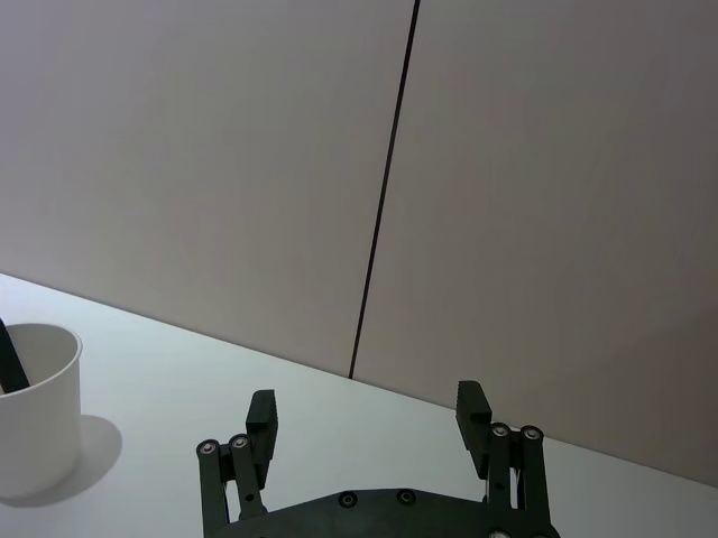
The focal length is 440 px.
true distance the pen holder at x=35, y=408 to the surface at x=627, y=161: 0.493 metres.
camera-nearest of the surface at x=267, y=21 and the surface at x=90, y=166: The surface at x=267, y=21.
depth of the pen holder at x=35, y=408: 0.325 metres.
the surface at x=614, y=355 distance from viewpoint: 0.434 metres.
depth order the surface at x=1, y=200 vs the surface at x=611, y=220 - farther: The surface at x=1, y=200.
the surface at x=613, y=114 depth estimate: 0.335 metres.
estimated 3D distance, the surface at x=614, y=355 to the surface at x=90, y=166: 0.593 metres.
